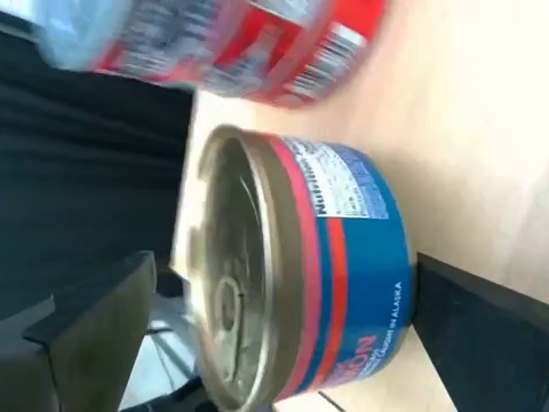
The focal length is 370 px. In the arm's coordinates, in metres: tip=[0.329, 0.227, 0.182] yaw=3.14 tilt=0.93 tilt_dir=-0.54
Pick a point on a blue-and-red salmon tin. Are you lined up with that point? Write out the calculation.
Blue-and-red salmon tin: at (303, 269)
Going straight down, the gripper lands at: (277, 273)
Offset right in the picture ~ 0.026 m
Offset up in the picture ~ 0.004 m
Picture right, in the arm's axes = (cos(yaw), sin(yaw)) = (cos(3.14), sin(3.14)) = (-1.000, 0.002)
Picture up, in the arm's axes = (-sin(yaw), cos(yaw)) = (-0.002, -1.000)
Move = offset right * picture right + offset up * picture up = 0.026 * (-1.000, 0.002) + 0.004 * (-0.002, -1.000) = (-0.026, -0.004) m
New position = tip + move = (0.329, 0.227) + (-0.026, -0.004) = (0.303, 0.223) m
Length of the move = sqrt((-0.026)**2 + (-0.004)**2) = 0.026 m
Lined up (within 0.02 m)? 0.026 >= 0.02, so no
